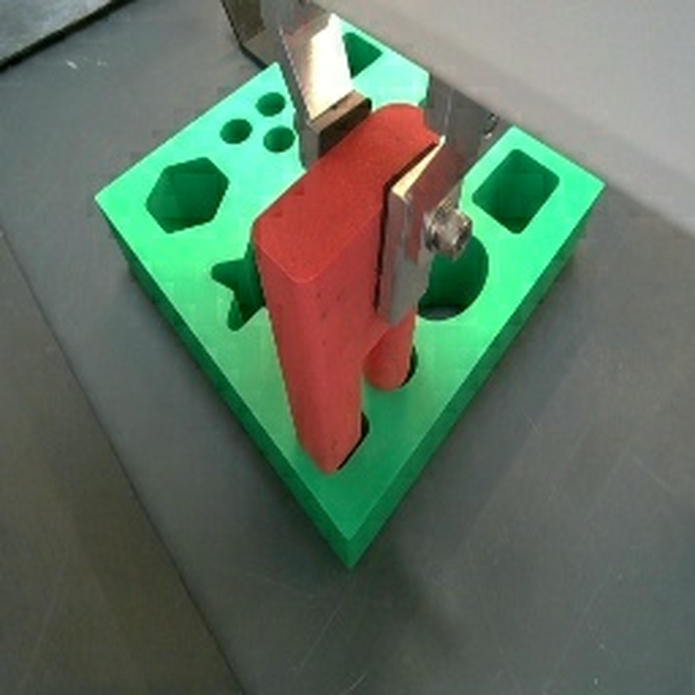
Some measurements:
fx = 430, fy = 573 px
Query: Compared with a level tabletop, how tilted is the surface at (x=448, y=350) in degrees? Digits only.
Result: 0
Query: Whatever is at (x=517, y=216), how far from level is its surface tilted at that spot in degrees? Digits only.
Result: 89
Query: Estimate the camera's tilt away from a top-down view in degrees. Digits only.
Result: 33
